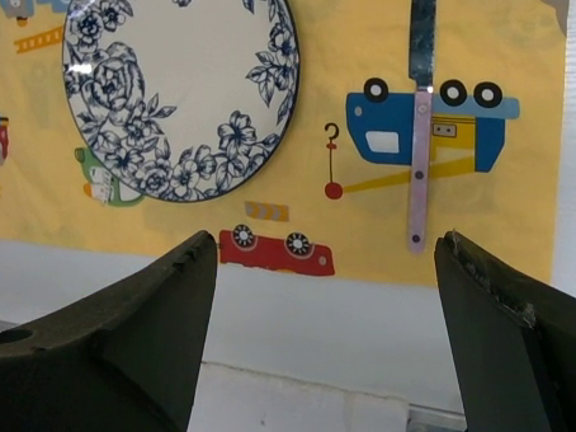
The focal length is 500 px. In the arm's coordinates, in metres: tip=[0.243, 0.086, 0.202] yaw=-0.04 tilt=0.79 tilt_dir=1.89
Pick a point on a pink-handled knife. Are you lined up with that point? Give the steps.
Pink-handled knife: pixel (423, 0)
Where the gripper would land, going straight down: (431, 165)
Error right in the image ≈ -0.006 m
Error up in the image ≈ 0.111 m
Image right, in the arm's axes = (cos(yaw), sin(yaw)) = (cos(-0.04), sin(-0.04)) = (0.999, -0.040)
Image up, in the arm's axes = (-sin(yaw), cos(yaw)) = (0.040, 0.999)
Move = error right × image right + error up × image up = -0.006 × (0.999, -0.040) + 0.111 × (0.040, 0.999) = (-0.002, 0.111) m
New position = tip + move = (0.243, 0.086) + (-0.002, 0.111) = (0.241, 0.197) m
Distance to move = √((-0.002)² + 0.111²) = 0.111 m
Lined up (within 0.02 m)? 0.111 ≥ 0.02, so no
